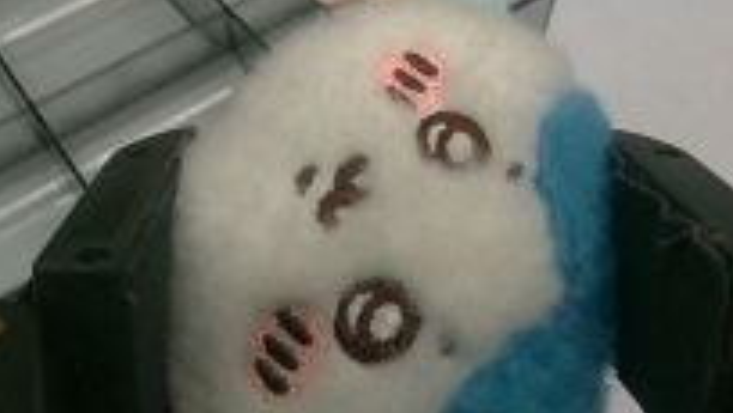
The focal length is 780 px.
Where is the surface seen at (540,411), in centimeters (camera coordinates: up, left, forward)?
(-1.9, -1.6, 7.6)

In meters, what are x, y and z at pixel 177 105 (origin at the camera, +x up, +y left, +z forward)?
(0.029, 0.055, 0.221)

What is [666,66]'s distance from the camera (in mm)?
238

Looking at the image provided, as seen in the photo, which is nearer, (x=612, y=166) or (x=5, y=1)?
(x=612, y=166)

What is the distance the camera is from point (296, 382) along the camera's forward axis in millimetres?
72

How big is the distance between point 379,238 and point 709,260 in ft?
0.10

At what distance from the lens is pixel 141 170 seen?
0.08 metres

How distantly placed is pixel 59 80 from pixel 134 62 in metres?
0.04

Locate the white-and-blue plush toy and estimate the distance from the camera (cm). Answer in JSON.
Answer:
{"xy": [404, 271], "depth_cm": 7.2}

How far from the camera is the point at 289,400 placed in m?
0.07

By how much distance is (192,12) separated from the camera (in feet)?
0.77

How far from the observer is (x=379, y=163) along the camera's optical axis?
0.07 metres

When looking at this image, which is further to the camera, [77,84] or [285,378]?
[77,84]

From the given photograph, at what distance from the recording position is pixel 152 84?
21.2 centimetres

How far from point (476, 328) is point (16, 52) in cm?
20.6

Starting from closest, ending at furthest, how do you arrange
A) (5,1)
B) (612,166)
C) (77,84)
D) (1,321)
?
(1,321) < (612,166) < (77,84) < (5,1)

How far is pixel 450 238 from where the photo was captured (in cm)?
7.3

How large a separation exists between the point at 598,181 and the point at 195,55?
0.510ft

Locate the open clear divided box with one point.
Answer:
(8, 37)
